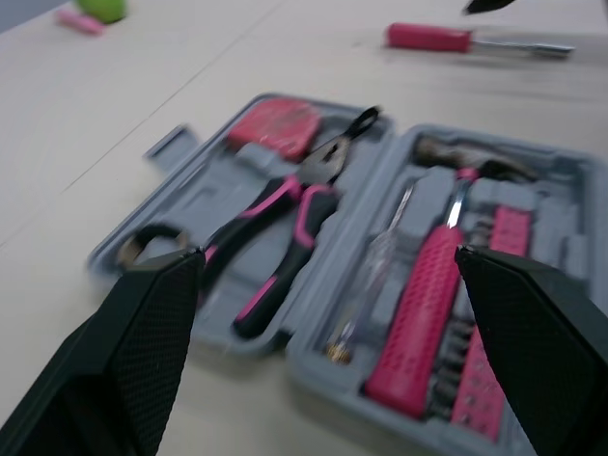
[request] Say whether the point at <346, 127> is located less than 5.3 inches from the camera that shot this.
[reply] No
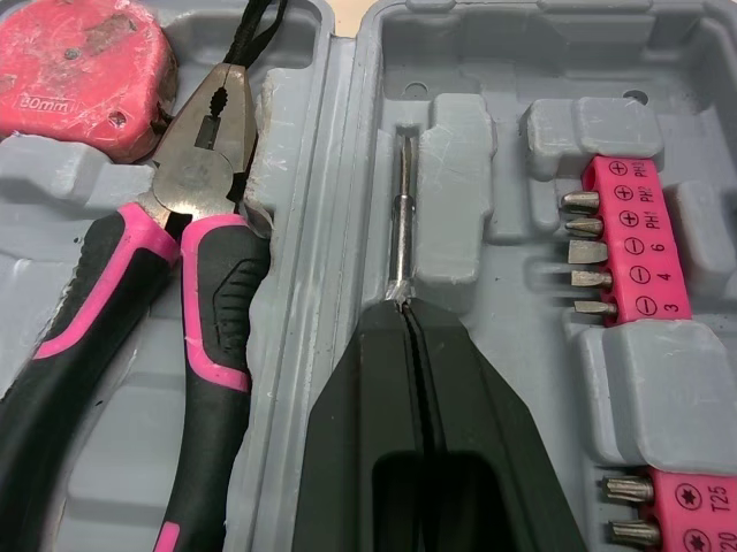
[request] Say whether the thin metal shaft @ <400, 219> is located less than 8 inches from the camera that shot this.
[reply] Yes
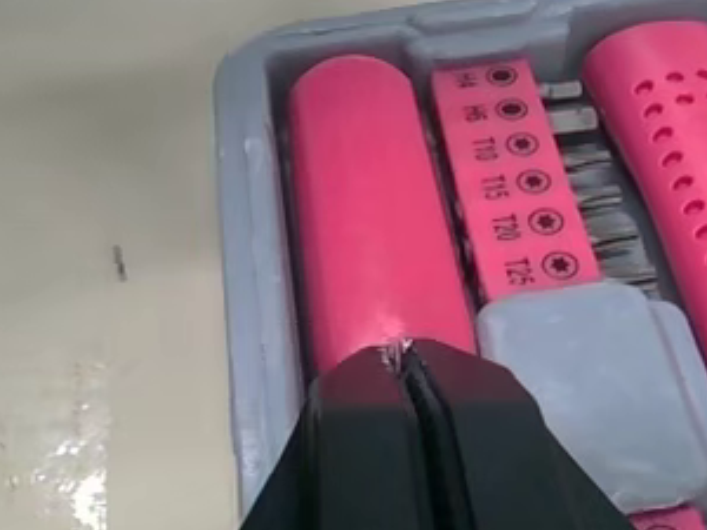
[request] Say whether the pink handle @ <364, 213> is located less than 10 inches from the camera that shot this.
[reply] Yes
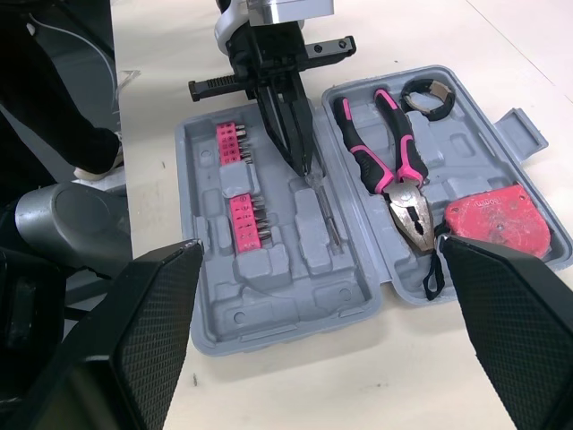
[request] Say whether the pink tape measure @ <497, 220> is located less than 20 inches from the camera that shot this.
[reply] Yes
